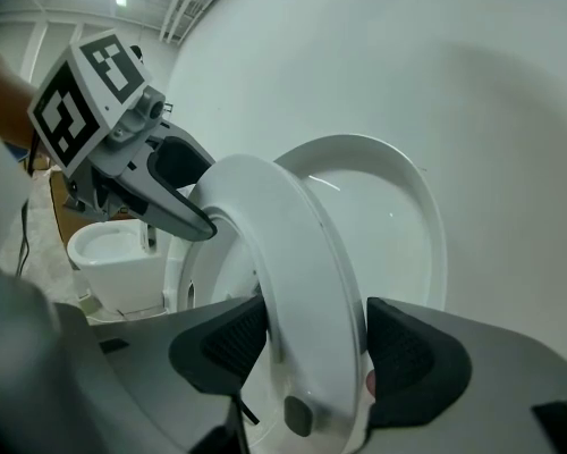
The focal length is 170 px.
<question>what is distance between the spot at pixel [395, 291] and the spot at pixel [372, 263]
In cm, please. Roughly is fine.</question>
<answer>They're about 5 cm apart.</answer>
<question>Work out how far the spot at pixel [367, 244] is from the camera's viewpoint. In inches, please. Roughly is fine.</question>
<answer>The spot at pixel [367, 244] sits about 8 in away.</answer>
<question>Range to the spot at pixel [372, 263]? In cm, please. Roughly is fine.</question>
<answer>About 20 cm from the camera.</answer>
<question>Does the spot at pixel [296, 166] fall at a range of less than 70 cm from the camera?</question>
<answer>Yes.</answer>
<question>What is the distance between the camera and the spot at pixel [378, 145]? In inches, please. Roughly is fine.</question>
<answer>Its depth is about 7 in.</answer>
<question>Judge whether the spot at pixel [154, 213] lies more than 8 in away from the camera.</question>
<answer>No.</answer>
